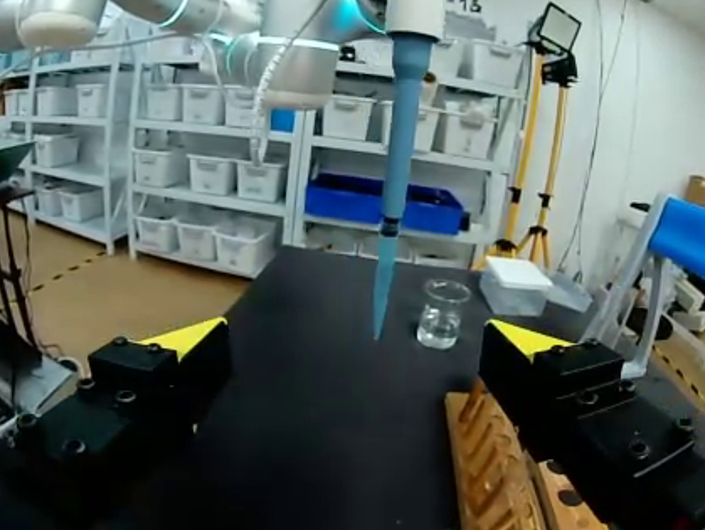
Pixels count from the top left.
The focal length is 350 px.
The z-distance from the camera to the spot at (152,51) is 1.69 m.
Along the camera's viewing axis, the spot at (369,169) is 2.35 m out.
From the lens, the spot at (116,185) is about 2.25 m away.
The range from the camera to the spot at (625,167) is 2.13 m.
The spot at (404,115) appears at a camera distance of 0.13 m.
